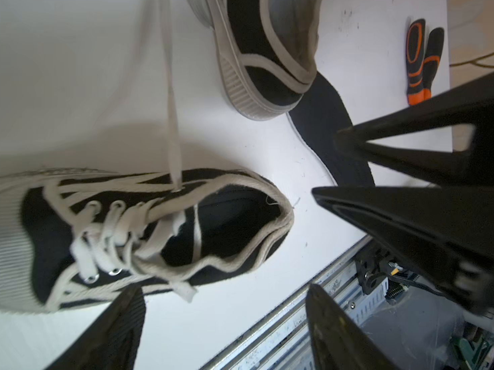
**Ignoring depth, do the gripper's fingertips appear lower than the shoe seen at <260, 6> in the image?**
Yes.

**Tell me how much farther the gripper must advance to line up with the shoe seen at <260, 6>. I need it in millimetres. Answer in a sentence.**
Only counting the approach direction, the shoe seen at <260, 6> is forward of the fingertip plane by 120 mm.

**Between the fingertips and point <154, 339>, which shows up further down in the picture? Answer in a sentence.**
In the picture, point <154, 339> appears further down.

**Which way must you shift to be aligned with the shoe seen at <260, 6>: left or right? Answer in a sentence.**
The shoe seen at <260, 6> lies to the gripper's right.

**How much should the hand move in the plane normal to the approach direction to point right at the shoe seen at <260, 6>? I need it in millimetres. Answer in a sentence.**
The in-plane displacement from the gripper axis to the shoe seen at <260, 6> amounts to 24 mm right and 111 mm up.

